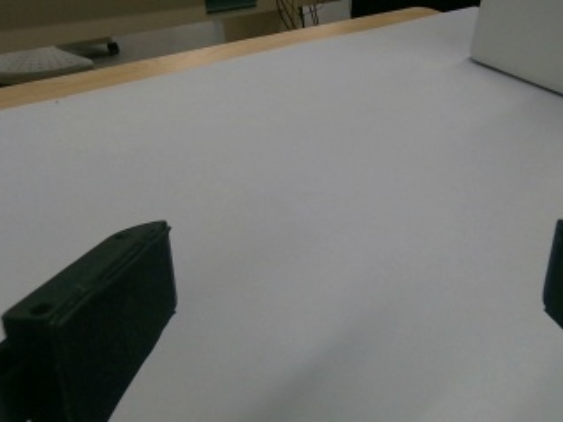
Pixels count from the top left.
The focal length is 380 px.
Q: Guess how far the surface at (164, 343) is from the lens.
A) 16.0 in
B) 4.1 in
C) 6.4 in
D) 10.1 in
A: C
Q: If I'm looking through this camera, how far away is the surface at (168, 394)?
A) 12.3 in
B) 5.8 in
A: B
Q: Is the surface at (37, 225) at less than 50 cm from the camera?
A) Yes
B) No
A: A
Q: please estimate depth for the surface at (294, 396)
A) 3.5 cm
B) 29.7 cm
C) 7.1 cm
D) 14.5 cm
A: D
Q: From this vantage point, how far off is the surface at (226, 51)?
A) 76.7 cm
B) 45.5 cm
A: B
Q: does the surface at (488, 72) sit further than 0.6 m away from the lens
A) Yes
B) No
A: B
